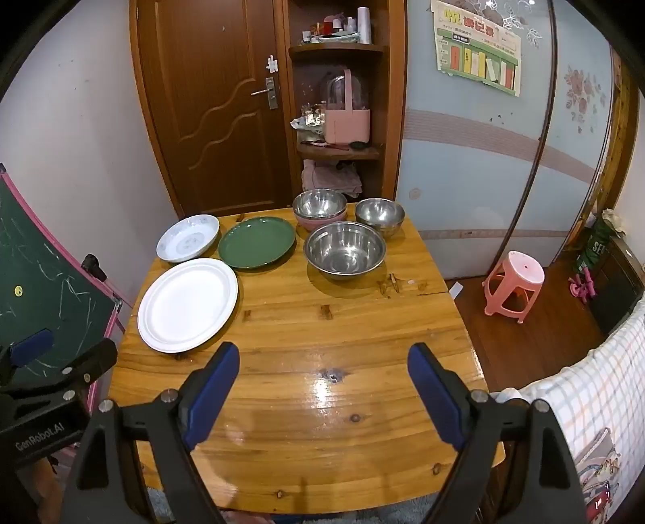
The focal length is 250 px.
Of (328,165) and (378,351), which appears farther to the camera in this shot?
(328,165)

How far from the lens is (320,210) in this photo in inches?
21.97

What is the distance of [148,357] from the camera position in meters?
0.352

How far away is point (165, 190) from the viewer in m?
1.319

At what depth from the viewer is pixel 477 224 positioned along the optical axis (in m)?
1.020

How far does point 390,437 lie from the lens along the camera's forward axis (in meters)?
0.269

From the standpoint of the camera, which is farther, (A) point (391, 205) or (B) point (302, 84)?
(B) point (302, 84)

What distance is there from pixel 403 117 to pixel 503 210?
736 millimetres

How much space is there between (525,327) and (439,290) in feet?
3.840

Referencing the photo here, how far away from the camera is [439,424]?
0.075m

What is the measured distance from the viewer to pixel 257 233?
55.2cm

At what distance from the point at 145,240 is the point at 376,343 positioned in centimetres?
138.1

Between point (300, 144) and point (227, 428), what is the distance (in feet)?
3.234

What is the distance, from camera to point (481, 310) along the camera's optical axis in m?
1.165

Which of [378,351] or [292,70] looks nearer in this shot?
[378,351]

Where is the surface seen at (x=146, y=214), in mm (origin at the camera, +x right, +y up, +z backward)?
(-1033, 372, -1132)

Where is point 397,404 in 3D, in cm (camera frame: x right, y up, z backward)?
(10.4, -17.6, -30.1)

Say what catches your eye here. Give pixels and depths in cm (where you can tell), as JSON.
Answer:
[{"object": "corner shelf", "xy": [336, 153], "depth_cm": 82.0}, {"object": "pink stool", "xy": [514, 284], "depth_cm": 95.3}, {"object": "checked cloth", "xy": [584, 387]}]
